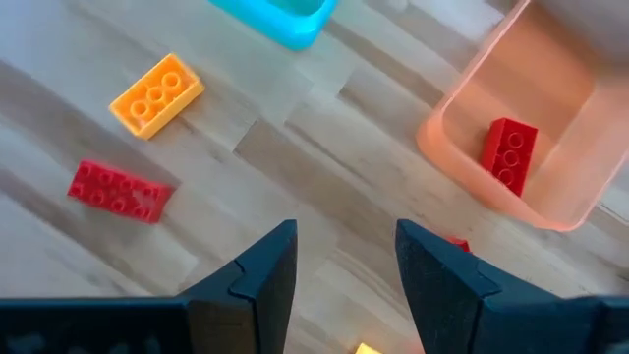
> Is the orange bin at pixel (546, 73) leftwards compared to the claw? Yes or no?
no
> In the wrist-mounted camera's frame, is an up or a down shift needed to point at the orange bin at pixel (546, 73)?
up
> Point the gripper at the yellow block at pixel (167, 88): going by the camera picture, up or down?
up
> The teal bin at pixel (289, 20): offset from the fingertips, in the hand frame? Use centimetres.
left by 3.2 cm, up by 8.0 cm, forward by 14.4 cm
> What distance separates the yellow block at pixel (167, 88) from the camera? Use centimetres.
about 24.7 cm
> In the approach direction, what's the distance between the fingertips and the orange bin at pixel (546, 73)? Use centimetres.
about 21.8 cm
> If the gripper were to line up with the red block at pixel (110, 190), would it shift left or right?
left
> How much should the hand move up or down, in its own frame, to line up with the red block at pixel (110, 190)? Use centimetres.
down by 3.7 cm
